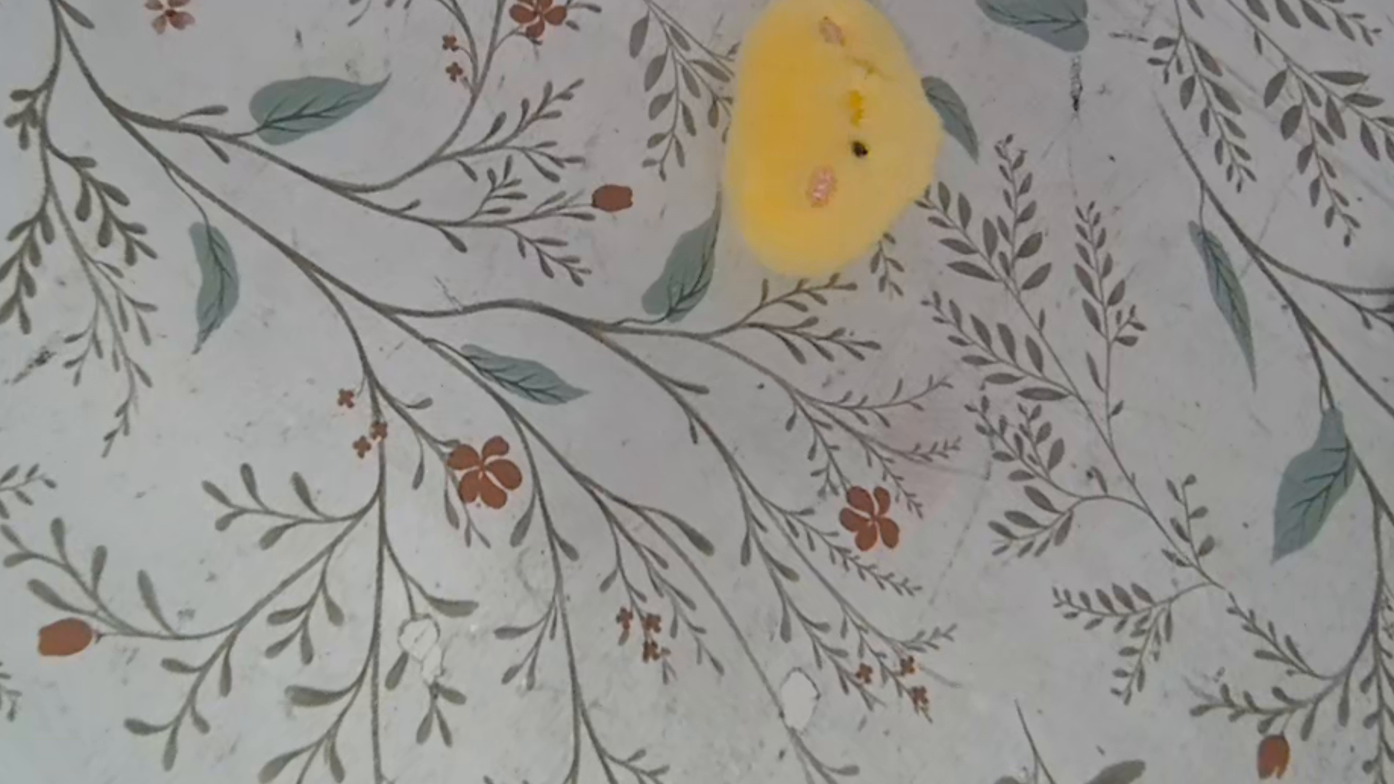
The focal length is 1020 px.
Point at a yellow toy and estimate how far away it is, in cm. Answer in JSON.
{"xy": [833, 132], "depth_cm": 22.0}
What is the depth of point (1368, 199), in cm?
26.1
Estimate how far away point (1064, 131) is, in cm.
25.6
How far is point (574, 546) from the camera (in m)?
0.23
